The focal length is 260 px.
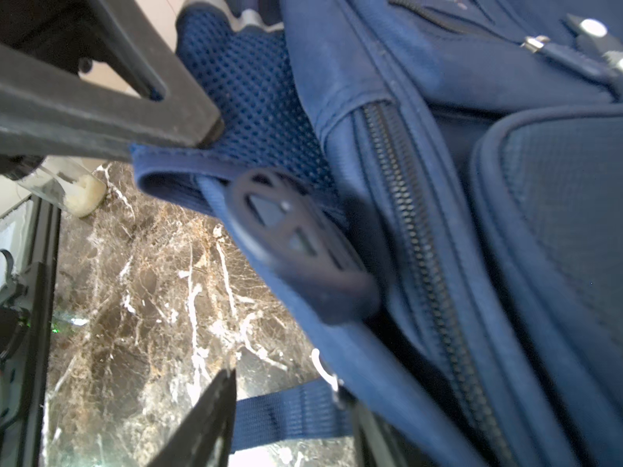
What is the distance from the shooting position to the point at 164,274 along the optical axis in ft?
0.940

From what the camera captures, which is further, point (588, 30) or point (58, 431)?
point (58, 431)

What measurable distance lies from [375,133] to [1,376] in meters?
0.440

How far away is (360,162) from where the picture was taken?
76mm

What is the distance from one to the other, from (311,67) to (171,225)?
29.8 centimetres

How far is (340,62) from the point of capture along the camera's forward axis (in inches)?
3.36

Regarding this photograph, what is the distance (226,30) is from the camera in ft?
0.303

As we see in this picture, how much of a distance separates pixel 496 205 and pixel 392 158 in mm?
32

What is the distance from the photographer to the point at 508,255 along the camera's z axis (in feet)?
0.241

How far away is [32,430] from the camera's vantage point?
9.40 inches

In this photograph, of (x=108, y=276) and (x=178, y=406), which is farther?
(x=108, y=276)

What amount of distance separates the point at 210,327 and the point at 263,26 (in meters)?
0.224

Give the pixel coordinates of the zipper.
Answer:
[407,226]

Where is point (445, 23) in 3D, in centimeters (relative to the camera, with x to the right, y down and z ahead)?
(6.3, -9.3, 12.9)

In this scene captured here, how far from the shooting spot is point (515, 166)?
0.083 meters

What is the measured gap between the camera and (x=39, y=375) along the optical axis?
0.267 m

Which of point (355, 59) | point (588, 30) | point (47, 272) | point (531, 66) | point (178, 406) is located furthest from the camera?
point (47, 272)

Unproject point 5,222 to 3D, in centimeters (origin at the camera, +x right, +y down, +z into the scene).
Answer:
(-56.8, -1.9, 44.4)

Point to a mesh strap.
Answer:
(257, 102)
